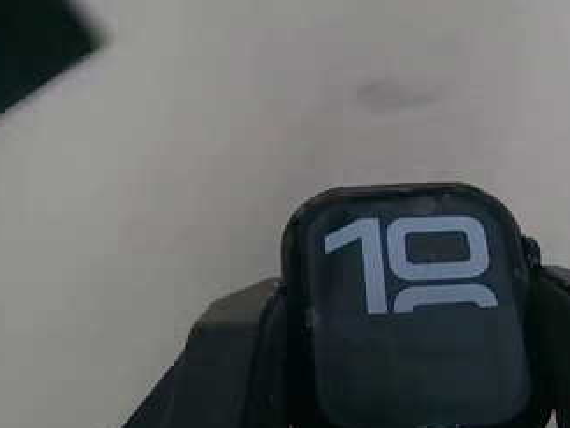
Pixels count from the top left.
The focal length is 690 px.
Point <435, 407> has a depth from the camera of 8.7 cm.
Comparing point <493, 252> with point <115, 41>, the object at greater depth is point <115, 41>.
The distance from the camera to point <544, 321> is 9.1 cm.
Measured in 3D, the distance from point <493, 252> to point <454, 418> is 2.4 cm.
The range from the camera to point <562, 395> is 8.5 cm.
